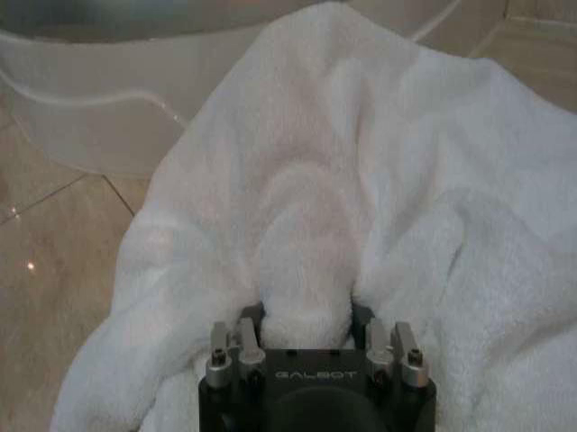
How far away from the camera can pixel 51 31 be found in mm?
337
